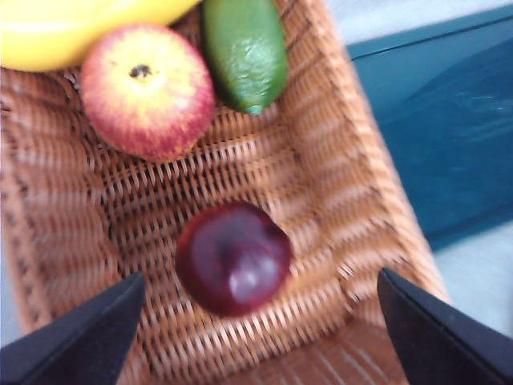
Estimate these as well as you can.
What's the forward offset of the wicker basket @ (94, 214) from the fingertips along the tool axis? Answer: 95 mm
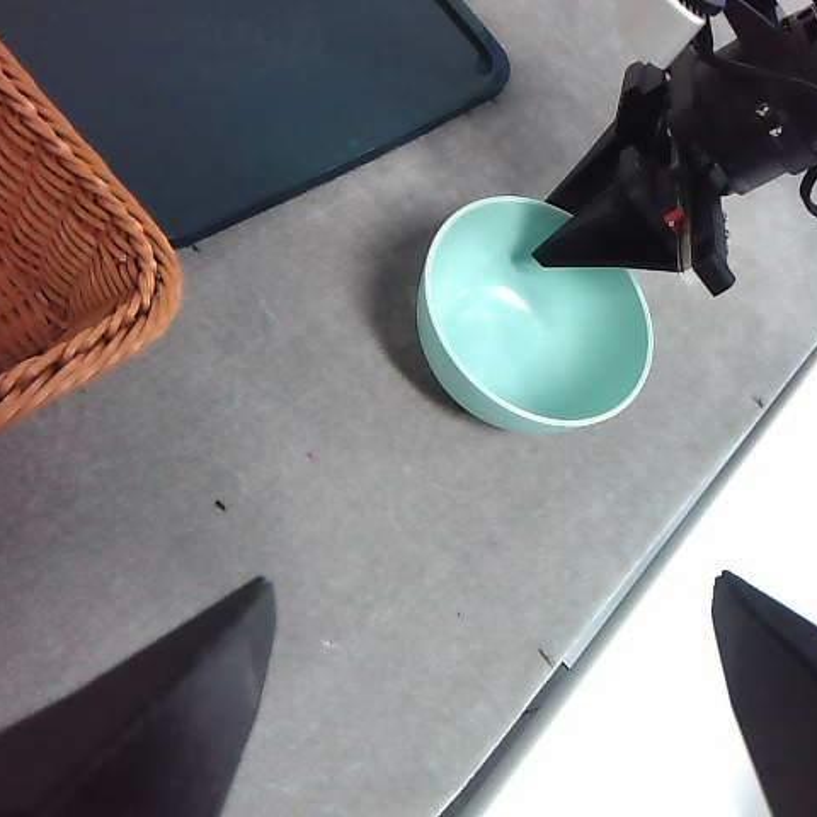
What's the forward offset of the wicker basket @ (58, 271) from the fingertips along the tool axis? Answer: 197 mm
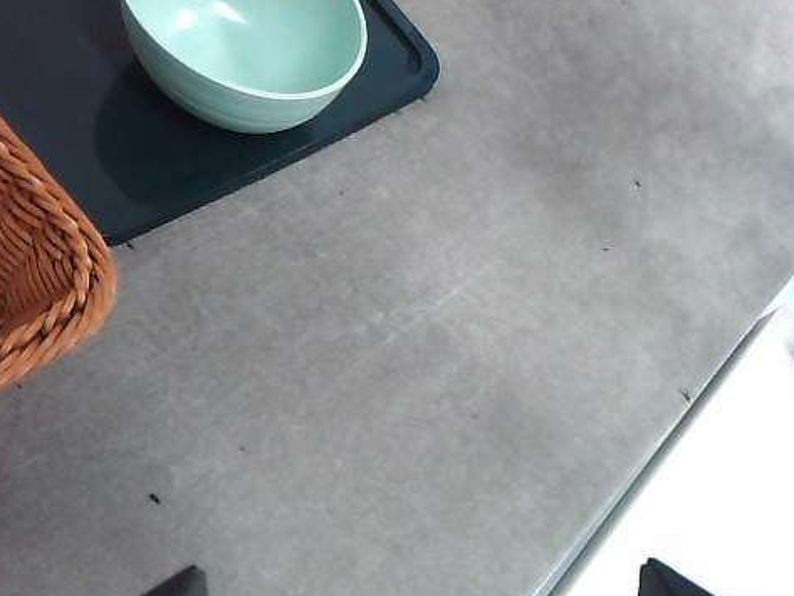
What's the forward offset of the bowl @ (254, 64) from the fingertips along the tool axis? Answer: 358 mm
